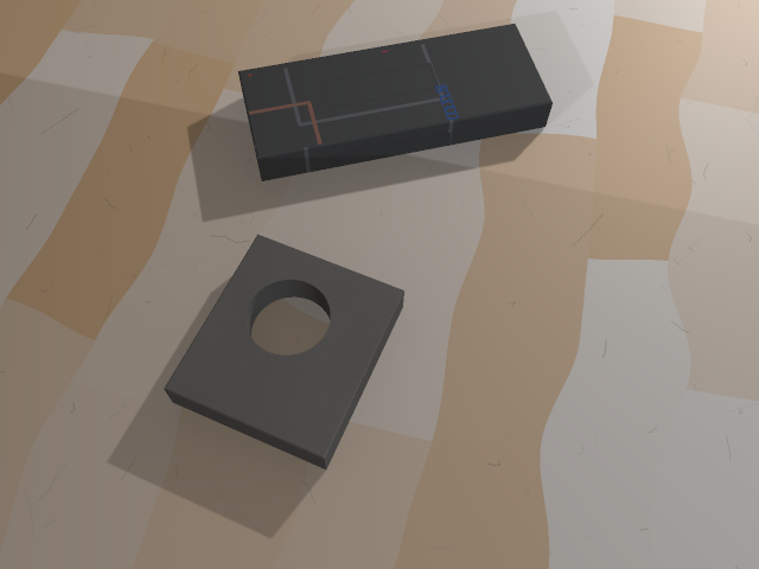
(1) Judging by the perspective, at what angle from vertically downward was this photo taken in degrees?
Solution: 29
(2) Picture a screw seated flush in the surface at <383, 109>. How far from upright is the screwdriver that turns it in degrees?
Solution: 0
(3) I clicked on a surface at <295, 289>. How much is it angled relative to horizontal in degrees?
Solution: 90
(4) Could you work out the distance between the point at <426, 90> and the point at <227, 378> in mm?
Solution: 161
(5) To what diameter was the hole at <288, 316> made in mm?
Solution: 33
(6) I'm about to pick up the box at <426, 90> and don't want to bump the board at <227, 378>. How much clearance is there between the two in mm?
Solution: 37
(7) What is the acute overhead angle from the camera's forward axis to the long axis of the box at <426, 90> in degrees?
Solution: 75
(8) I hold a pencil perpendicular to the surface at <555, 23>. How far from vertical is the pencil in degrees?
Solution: 0
